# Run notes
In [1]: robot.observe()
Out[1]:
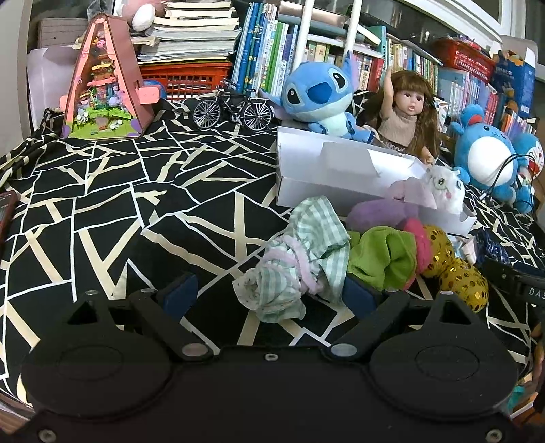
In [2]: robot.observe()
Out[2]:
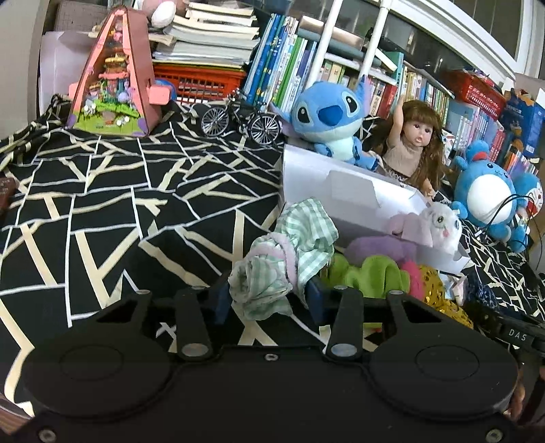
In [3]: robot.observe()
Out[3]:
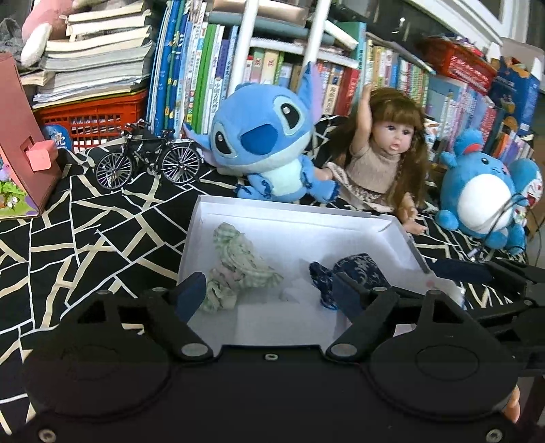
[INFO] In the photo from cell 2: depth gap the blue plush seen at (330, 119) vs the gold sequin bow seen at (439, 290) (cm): 24
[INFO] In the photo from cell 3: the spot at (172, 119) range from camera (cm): 38
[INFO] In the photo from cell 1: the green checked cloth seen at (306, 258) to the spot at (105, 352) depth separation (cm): 9
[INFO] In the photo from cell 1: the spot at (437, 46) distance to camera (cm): 58
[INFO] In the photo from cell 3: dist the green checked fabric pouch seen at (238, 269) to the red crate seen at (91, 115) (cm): 35
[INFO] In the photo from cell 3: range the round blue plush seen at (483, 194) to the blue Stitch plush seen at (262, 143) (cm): 45
